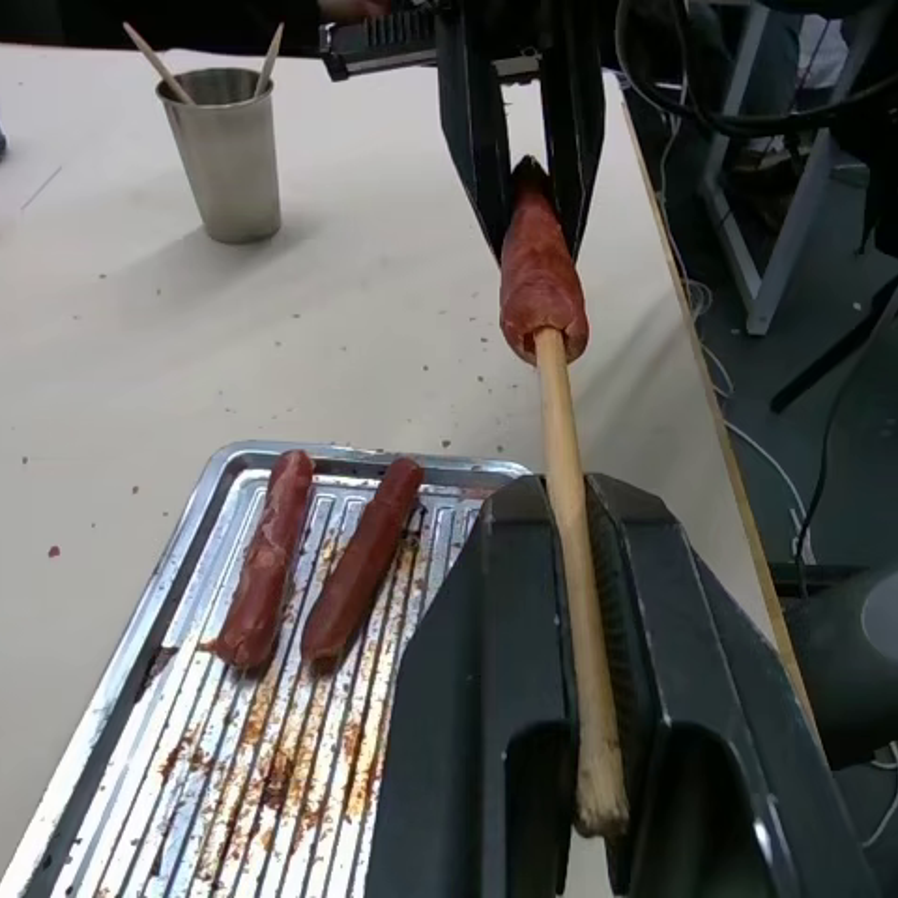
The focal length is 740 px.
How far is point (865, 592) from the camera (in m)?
0.42
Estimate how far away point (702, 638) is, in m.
0.06
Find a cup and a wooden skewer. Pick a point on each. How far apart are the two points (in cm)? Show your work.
Cup: at (221, 131), depth: about 40.5 cm
Wooden skewer: at (599, 766), depth: about 6.5 cm
Gap across the image: about 26.4 cm
Depth gap = 40.5 - 6.5 = 34.0 cm
Total distance = sqrt(gap across the image^2 + depth gap^2) = sqrt(26.4^2 + 34.0^2) = 43.0 cm
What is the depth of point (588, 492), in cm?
9.0
